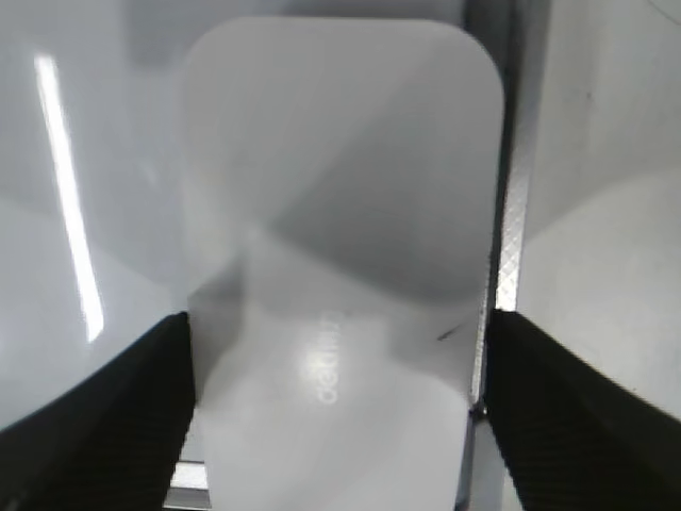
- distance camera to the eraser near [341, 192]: 10 cm.
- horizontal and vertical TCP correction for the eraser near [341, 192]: Right: 0 cm, then up: 4 cm.
